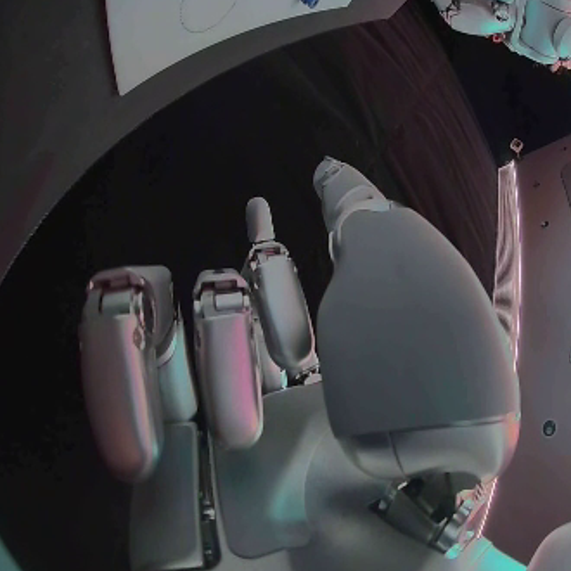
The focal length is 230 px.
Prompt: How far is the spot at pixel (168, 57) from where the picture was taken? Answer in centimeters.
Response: ~16.9 centimeters

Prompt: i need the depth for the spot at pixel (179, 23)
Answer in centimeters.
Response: ~14.3 centimeters

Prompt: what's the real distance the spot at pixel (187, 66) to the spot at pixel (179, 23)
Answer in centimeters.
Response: ~5.5 centimeters

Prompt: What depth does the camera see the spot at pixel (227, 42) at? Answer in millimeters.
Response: ~212 millimeters

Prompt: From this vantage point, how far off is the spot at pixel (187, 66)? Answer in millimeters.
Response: ~196 millimeters

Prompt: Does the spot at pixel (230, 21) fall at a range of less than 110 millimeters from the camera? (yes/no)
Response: no

